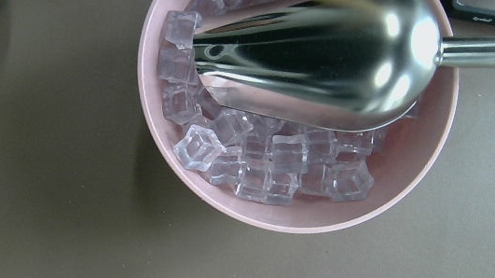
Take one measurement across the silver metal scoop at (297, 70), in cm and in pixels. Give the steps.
Real span ~ 14.7 cm
Endpoints: (209, 89), (450, 37)
Apparent span = sqrt((450 - 209)**2 + (89 - 37)**2) = 247 px
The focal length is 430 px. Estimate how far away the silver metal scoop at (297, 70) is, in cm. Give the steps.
Distance from the camera = focal length * real span / apparent span = 430 * 14.7 / 247 = 25.6 cm
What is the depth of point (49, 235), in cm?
34.1
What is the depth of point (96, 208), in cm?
34.4
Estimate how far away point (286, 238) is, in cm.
35.1
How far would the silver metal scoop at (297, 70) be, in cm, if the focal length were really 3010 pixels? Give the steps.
Distance from the camera = focal length * real span / apparent span = 3010 * 14.7 / 247 = 179.1 cm
